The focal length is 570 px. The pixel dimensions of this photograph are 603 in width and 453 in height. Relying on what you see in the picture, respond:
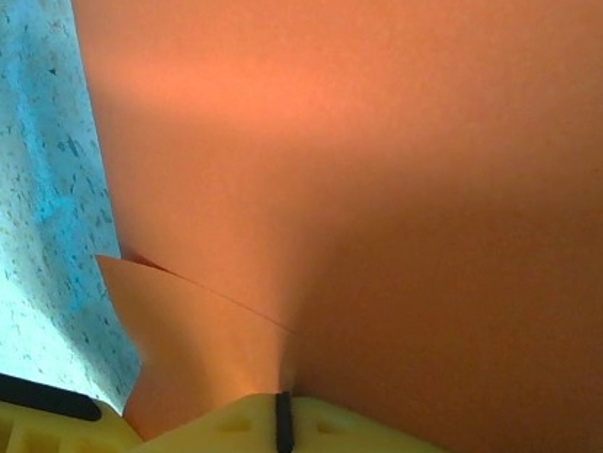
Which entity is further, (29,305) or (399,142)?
(29,305)

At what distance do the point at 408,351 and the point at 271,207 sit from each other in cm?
2.7

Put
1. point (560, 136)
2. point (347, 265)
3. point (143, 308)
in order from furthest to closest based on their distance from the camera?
point (143, 308), point (347, 265), point (560, 136)

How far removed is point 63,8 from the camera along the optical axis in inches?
4.12

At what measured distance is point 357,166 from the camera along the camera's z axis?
0.221 ft

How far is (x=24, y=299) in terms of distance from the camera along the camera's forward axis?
0.620 ft

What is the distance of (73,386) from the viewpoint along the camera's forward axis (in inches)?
7.11

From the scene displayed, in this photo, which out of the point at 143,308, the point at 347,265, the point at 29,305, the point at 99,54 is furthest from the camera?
the point at 29,305

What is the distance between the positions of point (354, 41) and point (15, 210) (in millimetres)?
137

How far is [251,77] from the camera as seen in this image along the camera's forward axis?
75 mm

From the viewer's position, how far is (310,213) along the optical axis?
7.6cm

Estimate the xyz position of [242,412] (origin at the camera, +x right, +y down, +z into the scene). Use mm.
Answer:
(-9, 27, 83)

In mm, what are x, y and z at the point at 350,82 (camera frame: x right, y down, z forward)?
(5, -16, 64)

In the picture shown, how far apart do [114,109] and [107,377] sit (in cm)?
8.4

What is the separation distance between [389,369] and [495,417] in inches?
0.57

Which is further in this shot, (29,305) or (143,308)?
(29,305)

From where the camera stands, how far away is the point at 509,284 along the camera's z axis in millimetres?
59

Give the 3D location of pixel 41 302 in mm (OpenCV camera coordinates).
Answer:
(-81, 24, 175)

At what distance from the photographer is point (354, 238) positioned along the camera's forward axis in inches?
2.83

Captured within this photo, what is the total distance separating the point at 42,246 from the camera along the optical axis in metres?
0.157

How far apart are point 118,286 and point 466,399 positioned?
84 mm

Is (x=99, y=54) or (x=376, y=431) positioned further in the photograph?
(x=99, y=54)

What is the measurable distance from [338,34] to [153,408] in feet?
0.346
